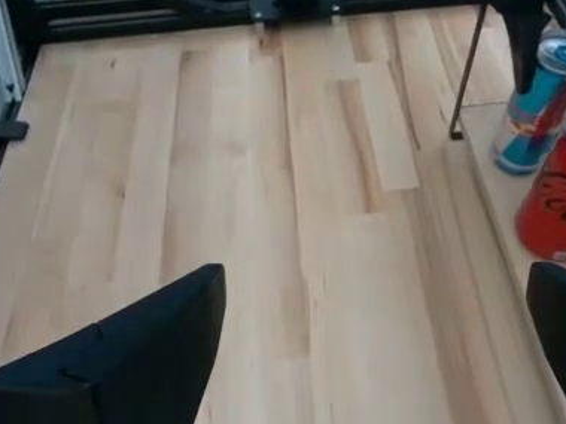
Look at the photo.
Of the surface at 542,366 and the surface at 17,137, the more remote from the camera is the surface at 17,137.
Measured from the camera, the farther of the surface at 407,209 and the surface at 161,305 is the surface at 407,209.
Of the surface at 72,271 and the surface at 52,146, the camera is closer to the surface at 72,271.
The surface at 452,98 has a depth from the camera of 57.0 cm.
